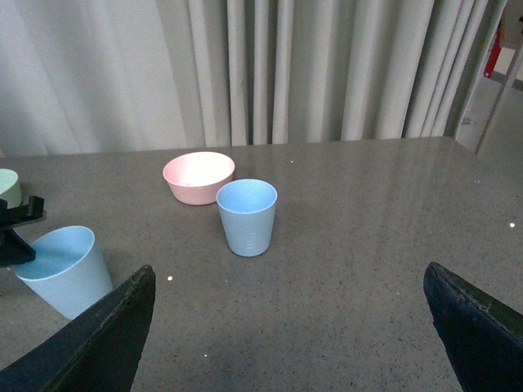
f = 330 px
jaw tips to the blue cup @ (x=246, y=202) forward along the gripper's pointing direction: 0.312 m
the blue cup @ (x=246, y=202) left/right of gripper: left
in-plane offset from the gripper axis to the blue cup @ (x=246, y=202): left: 0.030 m, down: 0.158 m
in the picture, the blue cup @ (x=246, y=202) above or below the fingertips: above
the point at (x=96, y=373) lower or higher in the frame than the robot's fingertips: lower
